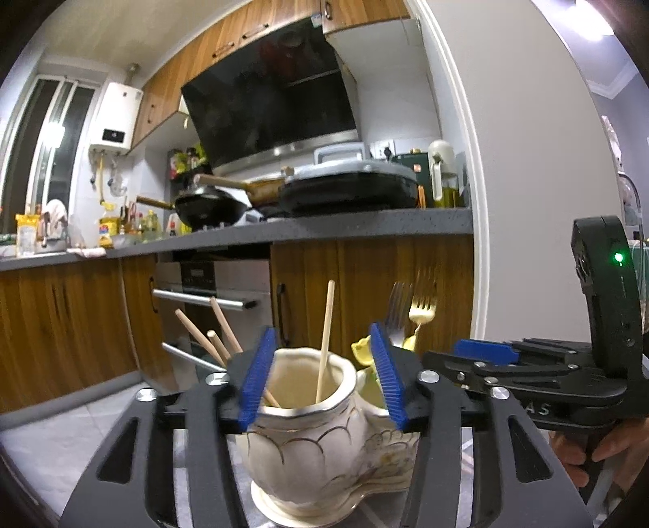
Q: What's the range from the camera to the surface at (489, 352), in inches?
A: about 5.7in
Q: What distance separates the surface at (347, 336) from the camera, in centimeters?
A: about 51.0cm
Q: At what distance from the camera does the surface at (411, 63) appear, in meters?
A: about 0.763m
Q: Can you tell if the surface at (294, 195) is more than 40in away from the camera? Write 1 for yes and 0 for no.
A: 0
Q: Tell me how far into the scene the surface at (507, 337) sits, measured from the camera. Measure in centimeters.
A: about 28.1cm
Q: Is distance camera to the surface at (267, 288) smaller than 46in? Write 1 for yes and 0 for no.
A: 1
